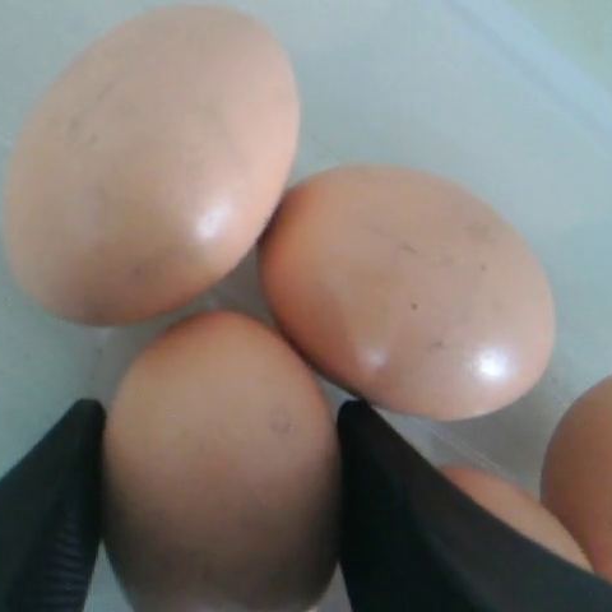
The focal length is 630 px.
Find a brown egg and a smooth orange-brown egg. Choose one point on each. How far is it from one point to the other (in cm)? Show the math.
Brown egg: at (154, 156), depth ≈ 9.1 cm
Smooth orange-brown egg: at (511, 504), depth ≈ 10.6 cm
Gap in the image plane ≈ 8.0 cm
Depth gap = 10.6 - 9.1 = 1.5 cm
Total distance = sqrt(gap in the image plane^2 + depth gap^2) = sqrt(8.0^2 + 1.5^2) = 8.1 cm
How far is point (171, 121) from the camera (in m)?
0.092
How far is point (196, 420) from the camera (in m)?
0.094
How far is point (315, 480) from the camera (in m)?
0.095
